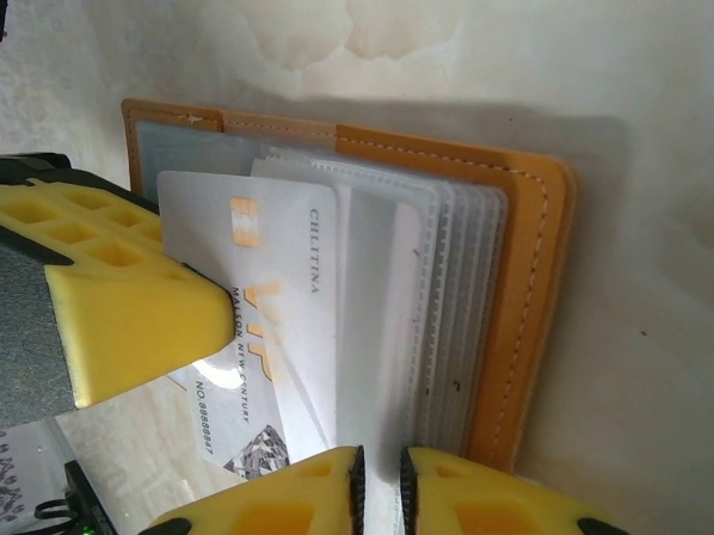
(1) Are you pointing at the credit card at column 287, row 275 closely enough that the miss is under 20 millimetres?
Solution: no
(2) Is the gripper to the left of the open card holder at column 537, row 299 in the image?
Solution: yes
(3) Say how far the tool tip is from the sleeve at column 376, row 311. Tell me briefly.
Solution: 34 millimetres.
(4) How much up or down, in tool terms, separates the jaws' aim from the open card holder at column 537, row 299? Tell me briefly.
Solution: A correction of 38 millimetres up.
(5) Given the gripper's current pointing direction, how far ahead of the fingertips is the credit card at column 287, row 275? Tell me briefly.
Solution: Something like 23 millimetres.
